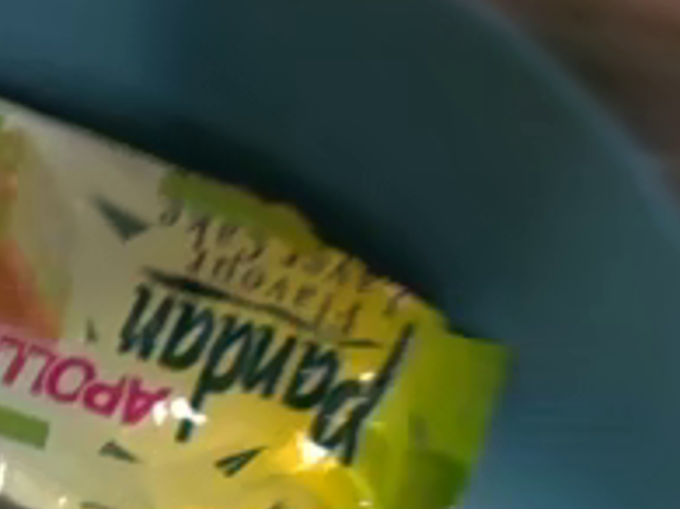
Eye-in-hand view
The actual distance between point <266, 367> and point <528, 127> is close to 0.047 m.
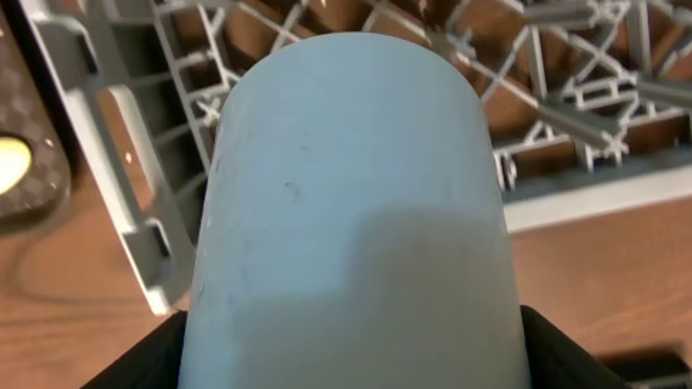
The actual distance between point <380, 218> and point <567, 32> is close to 0.232 m.
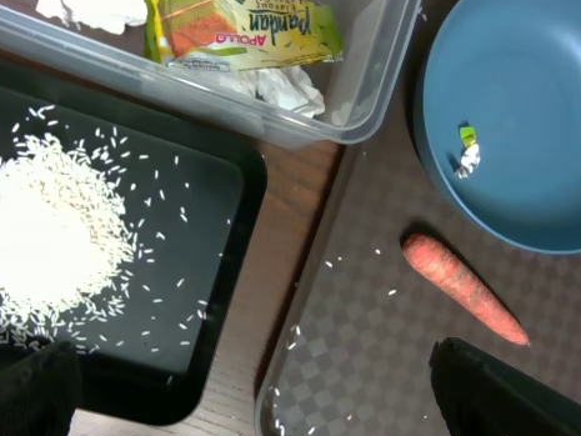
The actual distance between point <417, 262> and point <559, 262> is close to 0.138 m.
